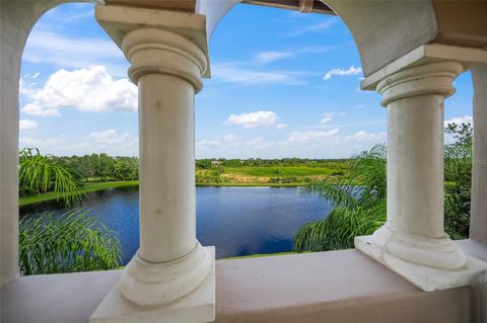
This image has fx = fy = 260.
measured depth of the column shaft located at x=164, y=167 = 1.31 m
sensor-to-pixel x=156, y=102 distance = 1.30 m
estimated depth of pixel x=432, y=239 = 1.59 m
pixel x=436, y=127 distance from lens = 1.57 m
sensor-to-pixel x=409, y=93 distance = 1.59 m
line length the column shaft located at x=164, y=167 to pixel x=432, y=239 = 1.65 m
